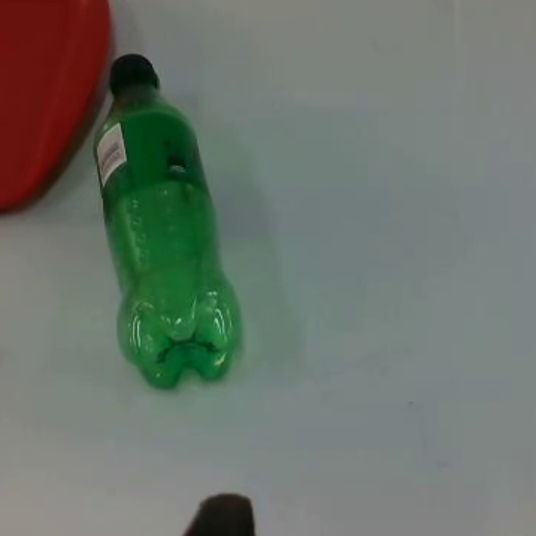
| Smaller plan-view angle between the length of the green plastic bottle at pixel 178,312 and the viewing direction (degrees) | 9 |
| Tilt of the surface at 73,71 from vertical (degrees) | 67 |
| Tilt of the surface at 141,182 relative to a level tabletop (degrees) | 16 |
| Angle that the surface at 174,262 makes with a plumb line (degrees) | 81 |
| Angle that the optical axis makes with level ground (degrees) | 48 |
